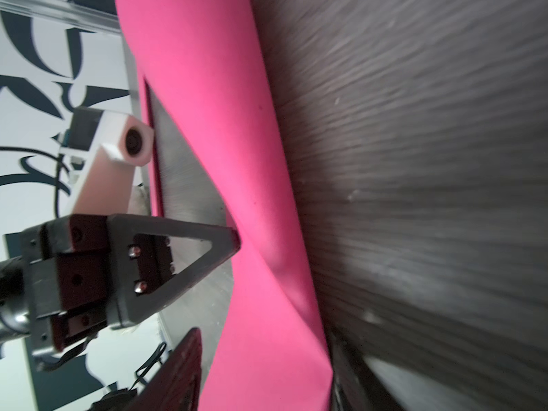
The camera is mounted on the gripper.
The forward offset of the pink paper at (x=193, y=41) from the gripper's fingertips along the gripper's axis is 5 centimeters.
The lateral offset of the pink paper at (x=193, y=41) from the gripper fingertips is 3 centimeters to the left.
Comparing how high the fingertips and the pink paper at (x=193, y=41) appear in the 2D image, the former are lower.
